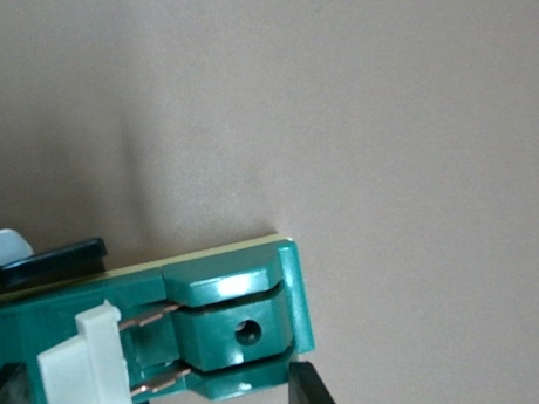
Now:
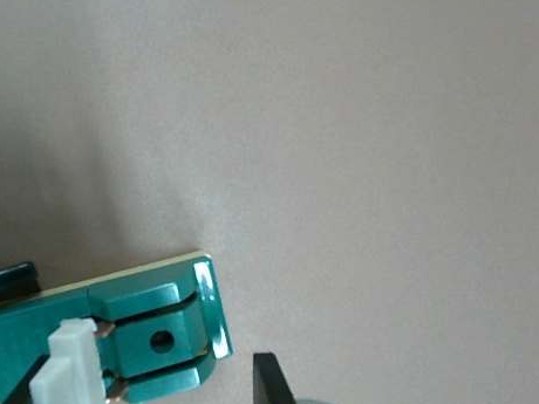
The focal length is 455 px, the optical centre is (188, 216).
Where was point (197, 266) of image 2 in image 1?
[281, 250]
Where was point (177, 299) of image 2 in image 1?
[266, 286]
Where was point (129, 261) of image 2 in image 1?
[203, 242]
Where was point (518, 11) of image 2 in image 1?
out of view
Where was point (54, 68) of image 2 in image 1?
[127, 28]
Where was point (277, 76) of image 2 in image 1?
[369, 43]
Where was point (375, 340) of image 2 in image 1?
[463, 340]
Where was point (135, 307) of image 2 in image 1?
[220, 293]
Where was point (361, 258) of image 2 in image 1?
[452, 249]
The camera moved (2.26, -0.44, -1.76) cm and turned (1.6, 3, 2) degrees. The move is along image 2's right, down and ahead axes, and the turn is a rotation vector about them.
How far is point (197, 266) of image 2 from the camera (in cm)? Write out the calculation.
Match in image 1: (281, 250)
Lens distortion: small
Without the rotation = (281, 250) rotated by (-1.6, -3, -2) degrees = (258, 260)
Disparity in x = 258 - 197 = 61 px
Pixels from centre = 258 - 188 = 70 px
Depth = (focal length · move right - pixels from centre · move ahead) / disparity = (455 · 2.26 - 70 · (-1.76)) / 61 = (1028.3 - (-123.2)) / 61 = 1151.5 / 61 = 18.9 cm
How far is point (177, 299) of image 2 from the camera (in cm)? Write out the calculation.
Match in image 1: (266, 286)
Lens distortion: small
Without the rotation = (266, 286) rotated by (-1.6, -3, -2) degrees = (245, 296)
Disparity in x = 245 - 177 = 68 px
Pixels from centre = 245 - 188 = 57 px
Depth = (focal length · move right - pixels from centre · move ahead) / disparity = (455 · 2.26 - 57 · (-1.76)) / 68 = (1028.3 - (-100.32)) / 68 = 1128.62 / 68 = 16.6 cm
